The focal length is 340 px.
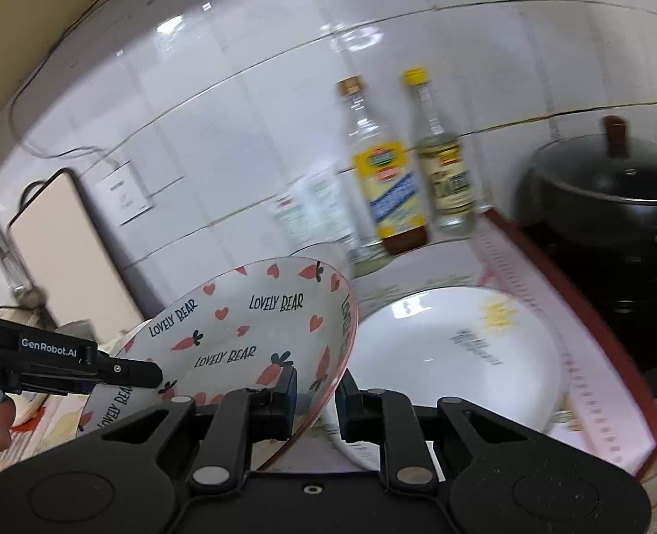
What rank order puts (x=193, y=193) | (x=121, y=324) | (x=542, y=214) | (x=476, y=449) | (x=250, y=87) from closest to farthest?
(x=476, y=449)
(x=542, y=214)
(x=250, y=87)
(x=193, y=193)
(x=121, y=324)

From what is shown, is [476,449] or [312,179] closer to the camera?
[476,449]

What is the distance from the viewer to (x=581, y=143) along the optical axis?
1.242 feet

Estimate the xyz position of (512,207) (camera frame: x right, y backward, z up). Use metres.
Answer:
(0.321, -0.536, 0.110)

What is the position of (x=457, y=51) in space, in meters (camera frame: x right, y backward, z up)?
(0.196, -0.417, 0.328)

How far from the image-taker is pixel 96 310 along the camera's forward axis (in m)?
0.588

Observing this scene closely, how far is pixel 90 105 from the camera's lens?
17.35 inches

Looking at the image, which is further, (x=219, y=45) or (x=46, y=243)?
(x=46, y=243)

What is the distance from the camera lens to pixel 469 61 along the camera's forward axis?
16.68 inches

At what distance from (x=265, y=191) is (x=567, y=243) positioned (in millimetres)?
443

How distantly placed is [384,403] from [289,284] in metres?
0.132

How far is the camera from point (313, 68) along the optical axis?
44.0 centimetres

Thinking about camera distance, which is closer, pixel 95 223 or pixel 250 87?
pixel 250 87

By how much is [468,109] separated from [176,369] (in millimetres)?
516

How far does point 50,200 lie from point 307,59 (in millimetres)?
535

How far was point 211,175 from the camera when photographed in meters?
0.521

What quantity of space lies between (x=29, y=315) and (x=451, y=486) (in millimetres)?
878

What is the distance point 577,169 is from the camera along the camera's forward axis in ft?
1.228

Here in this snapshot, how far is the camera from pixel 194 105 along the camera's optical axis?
0.462m

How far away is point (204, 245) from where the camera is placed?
0.583m

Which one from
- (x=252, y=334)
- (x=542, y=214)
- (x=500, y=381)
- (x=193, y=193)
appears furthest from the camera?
(x=193, y=193)

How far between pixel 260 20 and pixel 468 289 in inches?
17.87

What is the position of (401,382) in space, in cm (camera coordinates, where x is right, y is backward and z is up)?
(6.4, -28.2, -9.9)
